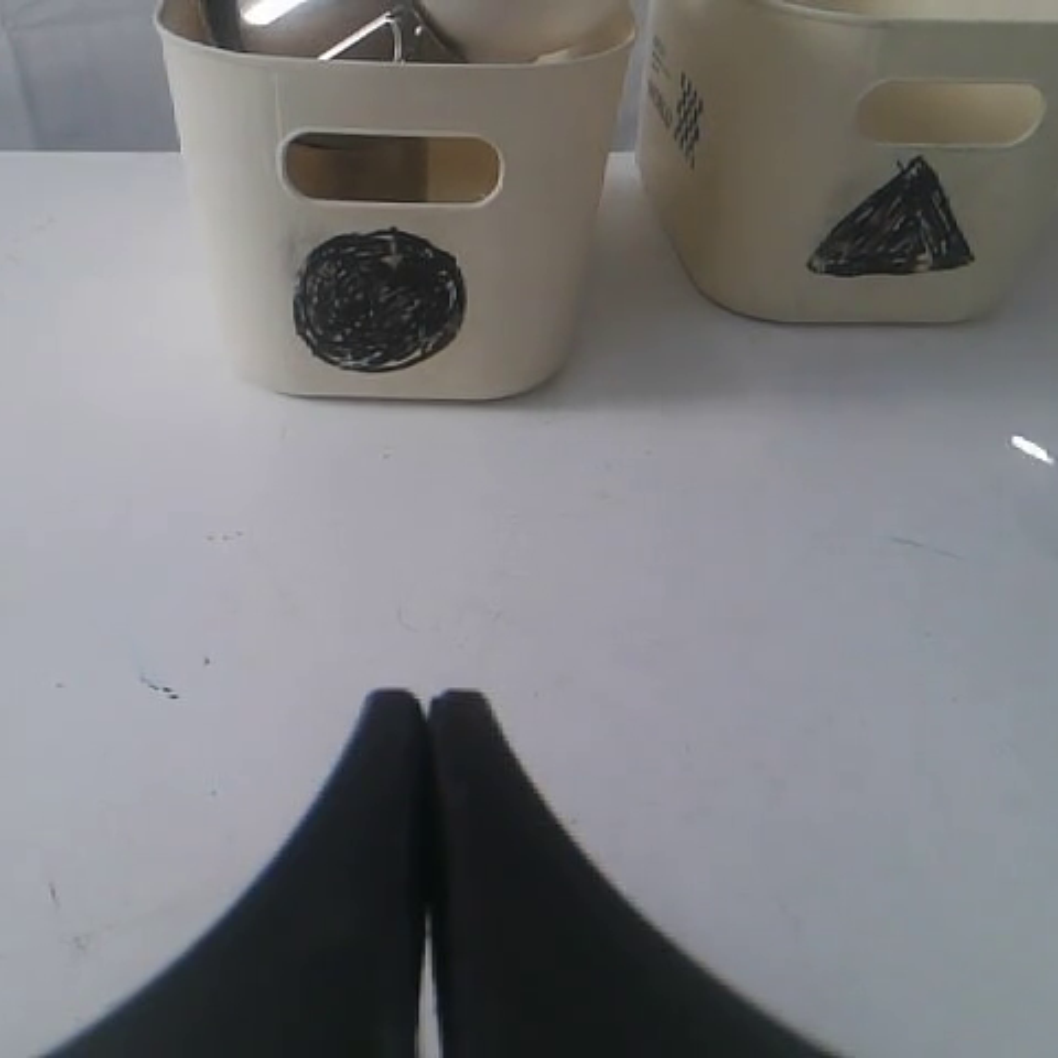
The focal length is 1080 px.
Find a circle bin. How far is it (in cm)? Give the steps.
Pixel: (395, 245)
Endpoints: (191, 197), (596, 205)
Apparent size = √((596 − 191)² + (205 − 197)²) = 405 px
True size ≈ 15.1 cm
Distance from the camera = focal length × true size / apparent size = 1080 × 15.1 / 405 = 40.3 cm
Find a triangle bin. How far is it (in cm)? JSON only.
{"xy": [878, 210], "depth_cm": 46.6}
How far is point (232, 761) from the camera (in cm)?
30.4
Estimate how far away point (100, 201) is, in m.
0.625
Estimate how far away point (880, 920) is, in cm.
27.1
